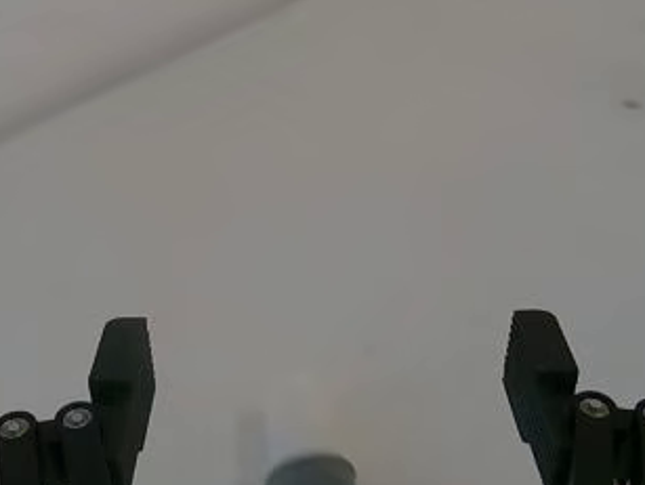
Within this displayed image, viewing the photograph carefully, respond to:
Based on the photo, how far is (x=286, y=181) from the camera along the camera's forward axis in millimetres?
320

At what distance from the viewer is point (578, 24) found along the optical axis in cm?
39.2

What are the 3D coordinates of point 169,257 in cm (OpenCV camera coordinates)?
(-5.7, 0.6, 30.9)

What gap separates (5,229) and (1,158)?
48mm

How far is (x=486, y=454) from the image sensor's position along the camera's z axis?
233mm

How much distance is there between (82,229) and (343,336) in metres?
0.128

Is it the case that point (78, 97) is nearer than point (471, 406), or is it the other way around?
point (471, 406)

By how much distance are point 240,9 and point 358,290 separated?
0.218m

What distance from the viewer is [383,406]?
0.799 feet

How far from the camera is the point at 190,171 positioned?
339 millimetres

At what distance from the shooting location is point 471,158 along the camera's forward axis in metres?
0.322

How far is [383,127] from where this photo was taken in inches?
13.25

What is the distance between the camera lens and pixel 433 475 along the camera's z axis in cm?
22.8

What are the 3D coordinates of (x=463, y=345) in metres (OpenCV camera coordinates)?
(0.044, 0.032, 0.258)

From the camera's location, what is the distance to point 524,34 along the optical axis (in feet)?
1.261

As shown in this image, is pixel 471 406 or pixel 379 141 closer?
pixel 471 406

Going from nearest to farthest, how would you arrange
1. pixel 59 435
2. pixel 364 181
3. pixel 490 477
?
1. pixel 59 435
2. pixel 490 477
3. pixel 364 181

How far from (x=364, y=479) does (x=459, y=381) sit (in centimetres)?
4.3

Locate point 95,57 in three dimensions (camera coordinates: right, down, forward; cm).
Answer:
(-11.0, -9.0, 40.0)

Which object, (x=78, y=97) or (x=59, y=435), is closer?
(x=59, y=435)

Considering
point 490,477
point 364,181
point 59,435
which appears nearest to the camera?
point 59,435

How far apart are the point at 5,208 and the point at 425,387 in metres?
0.202

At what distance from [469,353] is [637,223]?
0.294 ft
